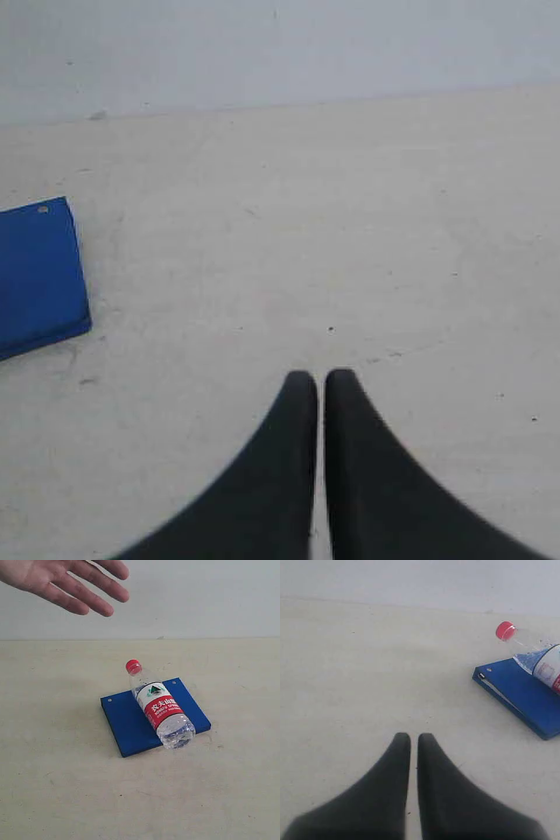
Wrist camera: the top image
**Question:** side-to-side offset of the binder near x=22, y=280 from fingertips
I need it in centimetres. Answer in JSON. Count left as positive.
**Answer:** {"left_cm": 20.9}

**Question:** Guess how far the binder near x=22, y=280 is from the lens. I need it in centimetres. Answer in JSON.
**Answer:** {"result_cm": 40.9}

